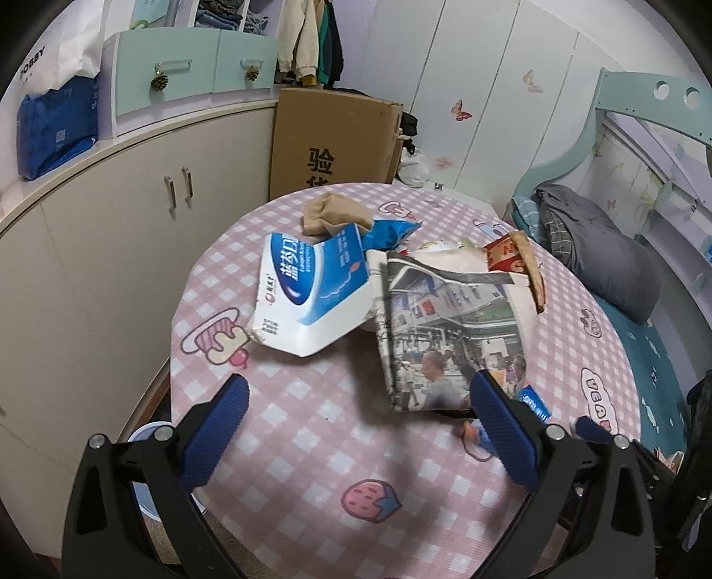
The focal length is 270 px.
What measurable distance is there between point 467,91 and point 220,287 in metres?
1.658

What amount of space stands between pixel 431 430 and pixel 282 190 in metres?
1.123

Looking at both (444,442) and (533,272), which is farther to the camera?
(533,272)

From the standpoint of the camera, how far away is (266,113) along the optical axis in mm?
828

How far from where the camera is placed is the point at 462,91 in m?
1.142

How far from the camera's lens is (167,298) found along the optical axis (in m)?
0.699

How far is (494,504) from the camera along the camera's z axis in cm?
12.2

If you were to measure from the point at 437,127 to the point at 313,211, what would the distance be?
4.838 feet

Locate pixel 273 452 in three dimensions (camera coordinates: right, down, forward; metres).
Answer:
(-0.048, 0.087, 0.131)

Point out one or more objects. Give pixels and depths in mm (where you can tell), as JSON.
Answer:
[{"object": "blue wrapper", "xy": [387, 232], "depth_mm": 260}, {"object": "folded newspaper", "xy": [444, 329], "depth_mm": 154}, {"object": "cardboard box", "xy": [333, 143], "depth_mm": 897}, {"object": "pale blue bin", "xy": [149, 502]}, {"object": "pink checked cloth", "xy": [312, 427], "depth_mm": 148}, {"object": "red snack packet", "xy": [508, 257], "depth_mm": 245}]

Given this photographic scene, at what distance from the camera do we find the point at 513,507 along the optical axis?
12.0 cm

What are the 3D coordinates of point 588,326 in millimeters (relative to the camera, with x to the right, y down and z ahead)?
(323, 41, 283)

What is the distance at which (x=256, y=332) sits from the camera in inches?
5.87

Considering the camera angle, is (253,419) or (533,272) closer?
(253,419)

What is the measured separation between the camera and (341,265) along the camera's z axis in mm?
203

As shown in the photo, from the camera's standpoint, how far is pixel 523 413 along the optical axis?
0.075 metres

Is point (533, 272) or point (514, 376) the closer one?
point (514, 376)

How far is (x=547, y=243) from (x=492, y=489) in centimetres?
135.5
